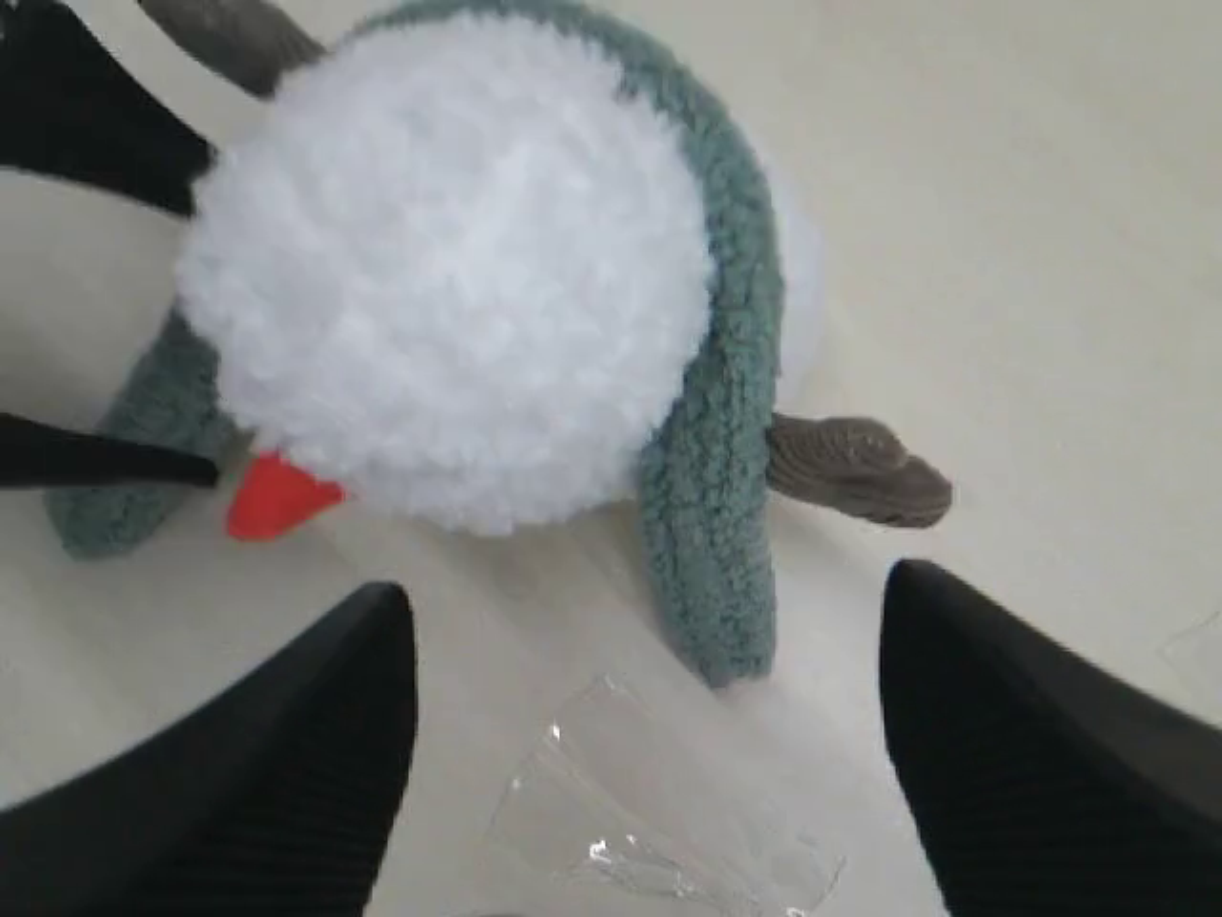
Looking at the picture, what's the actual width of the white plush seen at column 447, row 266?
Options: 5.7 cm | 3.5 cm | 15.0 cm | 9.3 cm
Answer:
9.3 cm
